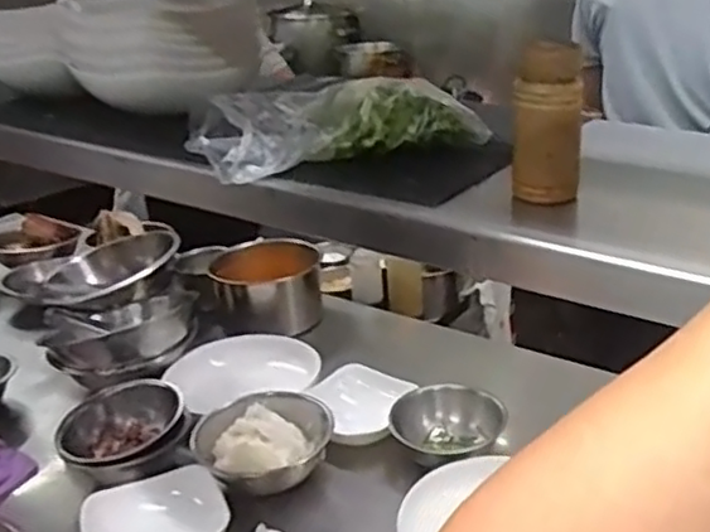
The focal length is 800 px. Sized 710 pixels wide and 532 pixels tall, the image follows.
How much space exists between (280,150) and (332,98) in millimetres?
100

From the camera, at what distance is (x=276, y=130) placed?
0.611 m

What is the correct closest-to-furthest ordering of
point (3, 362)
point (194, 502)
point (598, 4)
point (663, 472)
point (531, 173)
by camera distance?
1. point (663, 472)
2. point (531, 173)
3. point (194, 502)
4. point (3, 362)
5. point (598, 4)

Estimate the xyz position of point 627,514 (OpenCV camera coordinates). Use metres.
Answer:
(0.086, 0.078, 0.242)

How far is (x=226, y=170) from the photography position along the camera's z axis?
1.930 feet

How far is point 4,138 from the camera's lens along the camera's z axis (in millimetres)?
811

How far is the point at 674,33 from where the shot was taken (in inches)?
54.25

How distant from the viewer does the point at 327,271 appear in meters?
1.633

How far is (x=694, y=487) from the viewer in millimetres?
245

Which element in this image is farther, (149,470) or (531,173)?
(149,470)

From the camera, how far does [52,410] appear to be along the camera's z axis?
1310 millimetres

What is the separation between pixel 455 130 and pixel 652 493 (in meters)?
0.416

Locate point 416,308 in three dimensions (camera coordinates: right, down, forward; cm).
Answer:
(12.2, 7.9, 150.1)

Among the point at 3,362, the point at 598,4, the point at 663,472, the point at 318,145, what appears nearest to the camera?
the point at 663,472

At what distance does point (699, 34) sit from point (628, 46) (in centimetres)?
13.0

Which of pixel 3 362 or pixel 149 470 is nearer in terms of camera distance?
pixel 149 470

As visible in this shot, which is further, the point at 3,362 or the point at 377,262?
the point at 377,262

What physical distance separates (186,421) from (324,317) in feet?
1.470

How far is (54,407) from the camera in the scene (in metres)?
1.329

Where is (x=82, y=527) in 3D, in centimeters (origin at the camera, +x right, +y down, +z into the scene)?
(-29.2, 28.8, 93.7)

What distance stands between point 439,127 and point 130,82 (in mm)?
309

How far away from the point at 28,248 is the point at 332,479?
94.7 centimetres

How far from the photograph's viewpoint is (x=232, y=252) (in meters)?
1.451
